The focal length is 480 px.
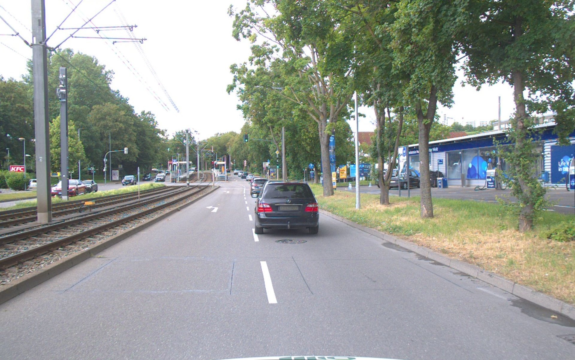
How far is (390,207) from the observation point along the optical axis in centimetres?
1867

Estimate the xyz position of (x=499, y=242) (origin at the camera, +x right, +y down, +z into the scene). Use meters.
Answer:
(4.02, 1.21, 9.40)

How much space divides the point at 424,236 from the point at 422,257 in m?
1.84

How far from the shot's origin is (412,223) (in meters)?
12.6

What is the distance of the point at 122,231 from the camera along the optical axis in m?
13.0

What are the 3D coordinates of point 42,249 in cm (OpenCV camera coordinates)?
(-543, 149, 1050)

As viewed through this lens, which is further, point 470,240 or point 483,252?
point 470,240

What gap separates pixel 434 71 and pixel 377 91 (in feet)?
23.1

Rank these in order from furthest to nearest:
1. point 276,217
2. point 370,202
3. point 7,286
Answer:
point 370,202, point 276,217, point 7,286

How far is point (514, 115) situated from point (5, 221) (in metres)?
17.5

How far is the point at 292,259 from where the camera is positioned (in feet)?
31.2

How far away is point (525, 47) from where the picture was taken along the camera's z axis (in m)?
9.53

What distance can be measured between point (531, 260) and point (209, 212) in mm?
15911

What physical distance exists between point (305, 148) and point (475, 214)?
50543 mm

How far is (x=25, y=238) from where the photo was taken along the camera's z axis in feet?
38.9

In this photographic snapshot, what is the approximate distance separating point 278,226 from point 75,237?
5302mm

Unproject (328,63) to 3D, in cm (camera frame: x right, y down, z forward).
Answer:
(109, -327, 1459)

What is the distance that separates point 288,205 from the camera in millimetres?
12379

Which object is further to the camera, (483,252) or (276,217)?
(276,217)

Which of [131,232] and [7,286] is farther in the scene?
[131,232]

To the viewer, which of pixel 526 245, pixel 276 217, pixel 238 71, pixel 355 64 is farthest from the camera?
pixel 238 71

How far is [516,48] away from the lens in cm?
966

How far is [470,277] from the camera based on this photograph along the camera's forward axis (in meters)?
7.56
